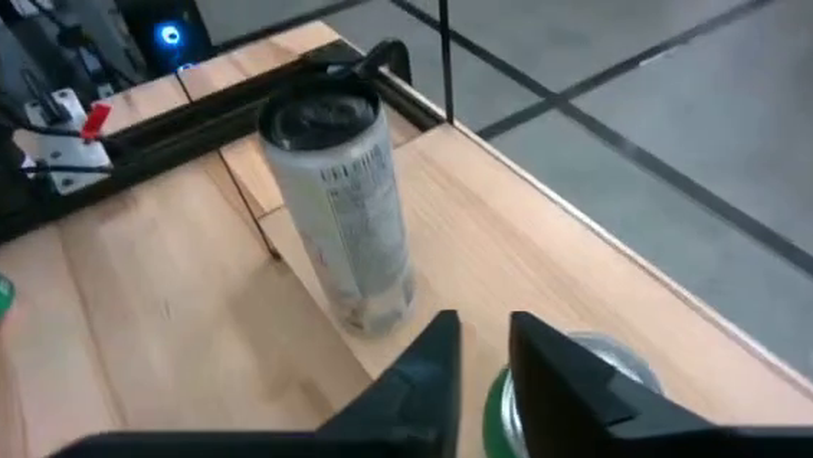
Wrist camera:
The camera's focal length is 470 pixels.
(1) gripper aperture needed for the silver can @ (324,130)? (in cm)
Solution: 5.3 centimetres
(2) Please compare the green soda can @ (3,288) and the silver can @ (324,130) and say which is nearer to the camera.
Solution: the silver can
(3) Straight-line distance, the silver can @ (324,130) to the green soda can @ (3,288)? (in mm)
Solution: 374 millimetres
